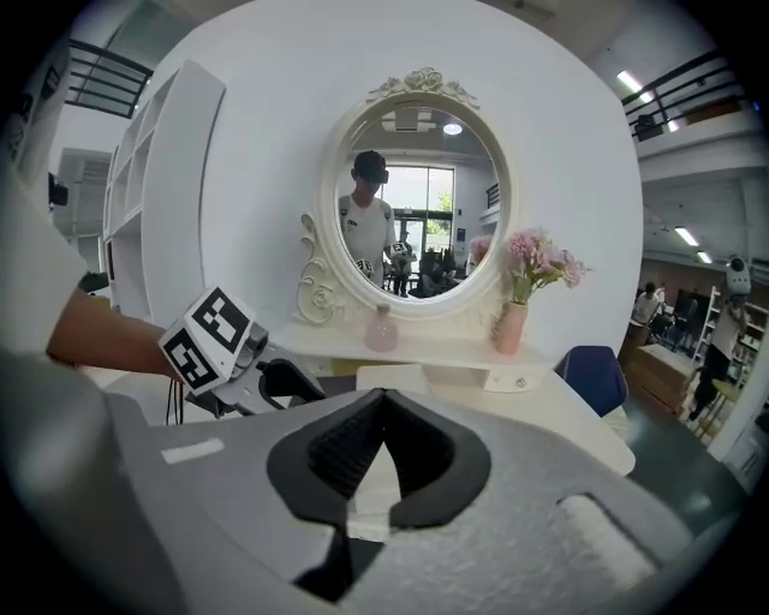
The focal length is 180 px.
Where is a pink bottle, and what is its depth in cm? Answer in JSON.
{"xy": [381, 327], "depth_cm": 41.6}
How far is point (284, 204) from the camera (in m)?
0.447
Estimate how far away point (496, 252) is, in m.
0.408
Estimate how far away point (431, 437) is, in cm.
5.7
